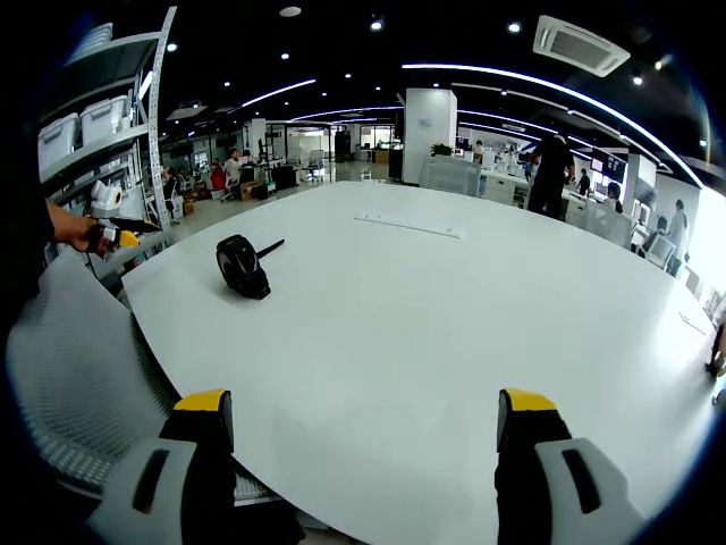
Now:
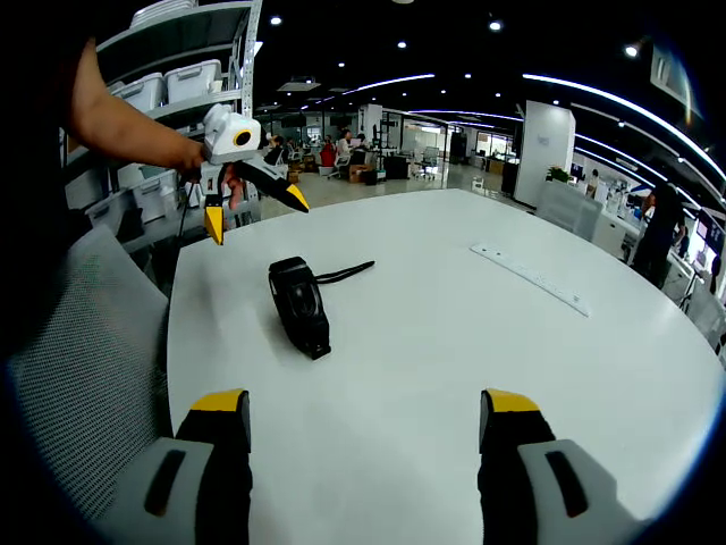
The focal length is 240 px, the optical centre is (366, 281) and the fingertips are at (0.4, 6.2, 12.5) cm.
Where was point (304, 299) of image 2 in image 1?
[249, 255]
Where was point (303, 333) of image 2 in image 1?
[251, 281]
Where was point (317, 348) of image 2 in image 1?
[262, 289]
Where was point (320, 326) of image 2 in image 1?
[262, 276]
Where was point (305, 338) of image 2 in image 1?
[253, 287]
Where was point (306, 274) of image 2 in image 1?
[246, 242]
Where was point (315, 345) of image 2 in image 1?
[261, 288]
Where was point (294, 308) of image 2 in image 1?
[242, 265]
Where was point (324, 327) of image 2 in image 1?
[264, 278]
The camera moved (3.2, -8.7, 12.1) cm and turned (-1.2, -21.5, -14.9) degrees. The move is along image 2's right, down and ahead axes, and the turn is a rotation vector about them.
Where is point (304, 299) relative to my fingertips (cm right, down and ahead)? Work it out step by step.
Match in image 1: (249, 255)
Lens distortion: too large to triangulate
Depth by eye ≈ 23.1 cm
Right of the camera = (x - centre x) × depth / focal length = (304 - 366) × 23.1 / 240 = -6.0 cm
Down from the camera = (y - centre y) × depth / focal length = (299 - 281) × 23.1 / 240 = 1.7 cm
From the fingertips = (right, down, depth) - fingertips = (-6.0, 1.7, 23.1) - (0.4, 6.2, 12.5) = (-6.4, -4.5, 10.6) cm
Between the fingers? no
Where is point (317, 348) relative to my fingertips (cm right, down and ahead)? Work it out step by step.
Match in image 1: (262, 289)
Lens distortion: small
Corrected for the turn = (262, 289) rotated by (1.2, 21.5, 14.9) degrees = (359, 270)
Shift in y = 270 - 348 = -78 px
Pixels from centre = 270 - 281 = -11 px
Depth = (focal length × move down - pixels from centre × move ahead) / shift = (240 × (-8.7) - (-11) × 12.1) / (-78) = (-2088 - (-133.1)) / (-78) = -1954.9 / (-78) = 25.1 cm
Right of the camera ≈ -5.3 cm
Down from the camera ≈ 7.4 cm
From the fingertips = (right, down, depth) - fingertips = (-5.3, 7.4, 25.1) - (0.4, 6.2, 12.5) = (-5.7, 1.2, 12.6) cm
Between the fingers? no
